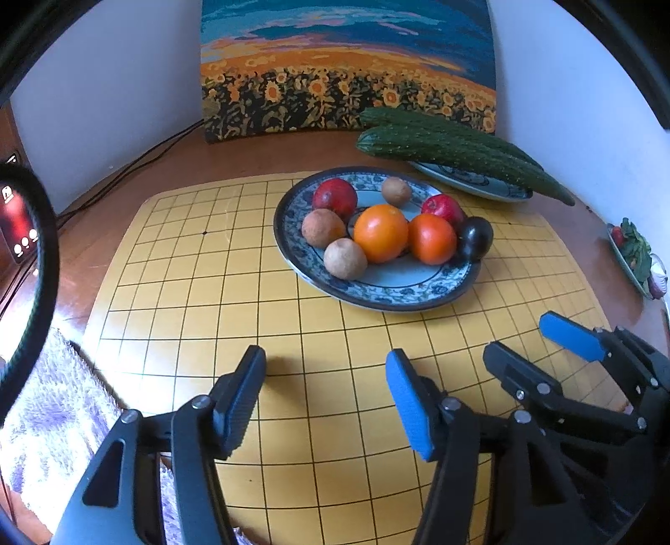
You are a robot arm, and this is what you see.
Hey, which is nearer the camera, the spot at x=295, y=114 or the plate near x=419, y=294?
The plate near x=419, y=294
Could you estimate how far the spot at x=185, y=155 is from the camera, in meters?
0.288 meters
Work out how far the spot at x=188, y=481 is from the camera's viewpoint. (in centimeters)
4.1 centimeters
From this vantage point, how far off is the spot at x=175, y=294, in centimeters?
14.7 centimeters
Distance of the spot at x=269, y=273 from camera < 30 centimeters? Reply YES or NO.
YES
